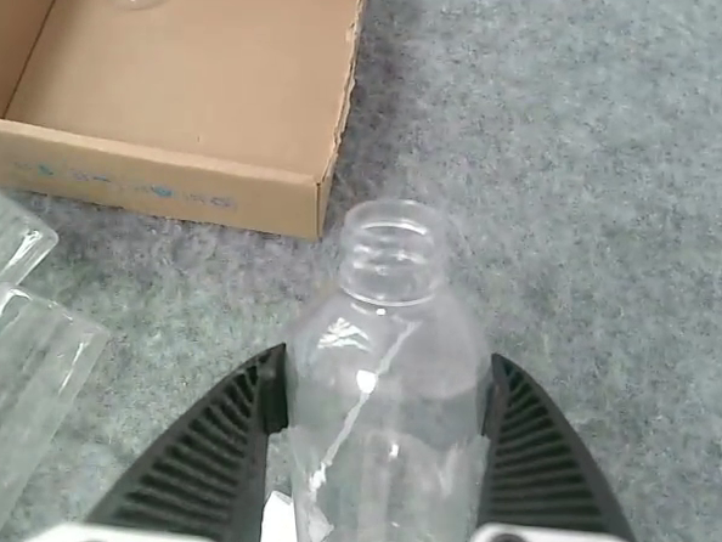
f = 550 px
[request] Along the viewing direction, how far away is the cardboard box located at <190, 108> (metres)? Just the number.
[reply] 0.265
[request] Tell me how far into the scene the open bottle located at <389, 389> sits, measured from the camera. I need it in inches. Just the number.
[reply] 4.8
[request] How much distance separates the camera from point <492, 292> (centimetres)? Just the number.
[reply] 24.1
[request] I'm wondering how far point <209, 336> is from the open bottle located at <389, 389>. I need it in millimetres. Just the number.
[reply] 130
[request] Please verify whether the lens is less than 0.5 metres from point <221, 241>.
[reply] Yes.
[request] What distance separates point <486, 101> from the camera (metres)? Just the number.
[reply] 0.275
